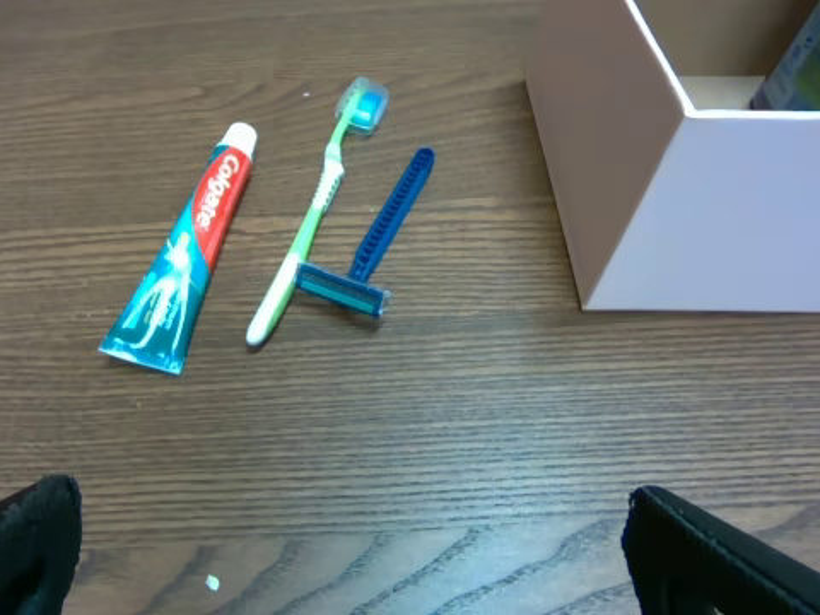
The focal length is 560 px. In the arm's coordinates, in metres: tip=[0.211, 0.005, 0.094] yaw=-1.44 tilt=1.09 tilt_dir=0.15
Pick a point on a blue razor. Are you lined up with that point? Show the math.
Blue razor: at (345, 289)
Going straight down, the gripper lands at: (360, 604)
Error right in the image ≈ -0.007 m
Error up in the image ≈ 0.120 m
Image right, in the arm's axes = (cos(yaw), sin(yaw)) = (cos(-1.44), sin(-1.44)) = (0.130, -0.991)
Image up, in the arm's axes = (-sin(yaw), cos(yaw)) = (0.991, 0.130)
Move = error right × image right + error up × image up = -0.007 × (0.130, -0.991) + 0.120 × (0.991, 0.130) = (0.118, 0.023) m
Target = tip + move = (0.211, 0.005) + (0.118, 0.023) = (0.329, 0.028) m
Length of the move = √(0.118² + 0.023²) = 0.120 m
Lined up (within 0.02 m)? 0.120 ≥ 0.02, so no
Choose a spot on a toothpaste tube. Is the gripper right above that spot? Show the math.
Toothpaste tube: at (147, 339)
Going straight down, the gripper lands at: (360, 604)
Error right in the image ≈ -0.091 m
Error up in the image ≈ 0.098 m
Image right, in the arm's axes = (cos(yaw), sin(yaw)) = (cos(-1.44), sin(-1.44)) = (0.130, -0.991)
Image up, in the arm's axes = (-sin(yaw), cos(yaw)) = (0.991, 0.130)
Move = error right × image right + error up × image up = -0.091 × (0.130, -0.991) + 0.098 × (0.991, 0.130) = (0.085, 0.103) m
Target = tip + move = (0.211, 0.005) + (0.085, 0.103) = (0.296, 0.108) m
Length of the move = √(0.085² + 0.103²) = 0.134 m
Lined up (within 0.02 m)? 0.134 ≥ 0.02, so no
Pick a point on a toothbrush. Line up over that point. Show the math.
Toothbrush: at (361, 108)
Going straight down, the gripper lands at: (360, 604)
Error right in the image ≈ -0.002 m
Error up in the image ≈ 0.260 m
Image right, in the arm's axes = (cos(yaw), sin(yaw)) = (cos(-1.44), sin(-1.44)) = (0.130, -0.991)
Image up, in the arm's axes = (-sin(yaw), cos(yaw)) = (0.991, 0.130)
Move = error right × image right + error up × image up = -0.002 × (0.130, -0.991) + 0.260 × (0.991, 0.130) = (0.257, 0.036) m
Target = tip + move = (0.211, 0.005) + (0.257, 0.036) = (0.468, 0.041) m
Length of the move = √(0.257² + 0.036²) = 0.260 m
Lined up before moving (within 0.02 m)? 0.260 ≥ 0.02, so no
